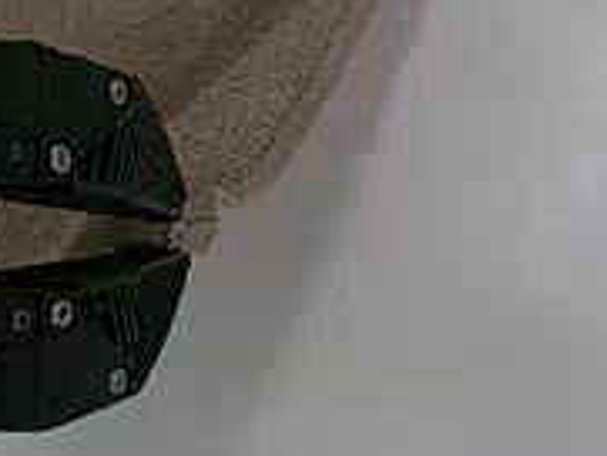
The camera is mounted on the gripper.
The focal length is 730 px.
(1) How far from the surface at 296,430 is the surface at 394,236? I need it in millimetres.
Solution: 89 millimetres or so.
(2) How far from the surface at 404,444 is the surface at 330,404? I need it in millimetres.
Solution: 36 millimetres or so.
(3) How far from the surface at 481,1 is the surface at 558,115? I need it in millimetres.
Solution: 68 millimetres or so.
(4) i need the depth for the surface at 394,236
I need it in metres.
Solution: The depth is 0.309 metres.
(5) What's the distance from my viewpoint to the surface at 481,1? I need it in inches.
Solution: The depth is 13.8 inches.
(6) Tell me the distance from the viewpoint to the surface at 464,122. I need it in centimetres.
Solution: The surface at 464,122 sits about 33.2 centimetres away.
